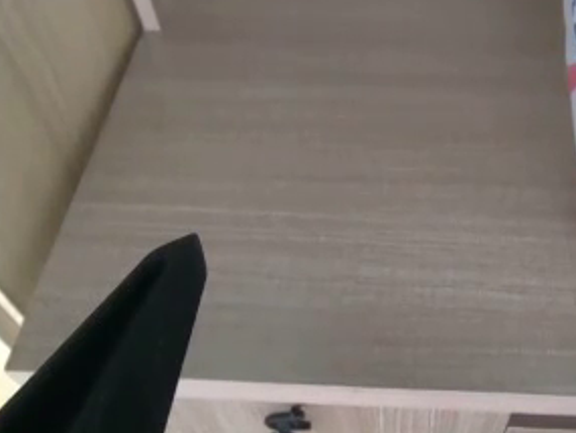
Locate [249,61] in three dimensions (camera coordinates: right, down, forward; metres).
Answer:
(-0.031, -0.126, 0.579)

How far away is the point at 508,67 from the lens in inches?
21.63

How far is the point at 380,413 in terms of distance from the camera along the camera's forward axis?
0.445 meters

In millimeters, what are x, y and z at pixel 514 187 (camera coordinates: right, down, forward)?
(161, -21, 468)

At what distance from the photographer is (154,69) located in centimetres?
58.1

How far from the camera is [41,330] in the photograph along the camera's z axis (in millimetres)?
433

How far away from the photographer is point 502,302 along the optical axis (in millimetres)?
409

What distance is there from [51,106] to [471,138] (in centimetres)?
30.3

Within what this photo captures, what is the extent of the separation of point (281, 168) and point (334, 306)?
0.125 meters

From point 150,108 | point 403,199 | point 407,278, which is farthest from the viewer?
point 150,108

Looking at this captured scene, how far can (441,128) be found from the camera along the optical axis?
0.512 metres

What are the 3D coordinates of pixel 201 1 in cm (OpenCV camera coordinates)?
(-7.6, -19.1, 63.7)

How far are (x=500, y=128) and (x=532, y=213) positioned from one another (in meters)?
0.085

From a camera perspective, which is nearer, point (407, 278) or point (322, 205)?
point (407, 278)

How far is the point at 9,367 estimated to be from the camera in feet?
1.403

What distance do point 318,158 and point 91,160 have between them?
6.45 inches

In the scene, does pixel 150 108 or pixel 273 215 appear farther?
pixel 150 108

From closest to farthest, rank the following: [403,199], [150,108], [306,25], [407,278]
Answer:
[407,278]
[403,199]
[150,108]
[306,25]

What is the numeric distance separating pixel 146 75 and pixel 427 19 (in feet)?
0.800

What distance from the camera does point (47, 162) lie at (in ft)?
1.657

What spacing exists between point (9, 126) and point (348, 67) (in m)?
0.255

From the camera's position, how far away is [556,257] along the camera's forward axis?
1.397 feet
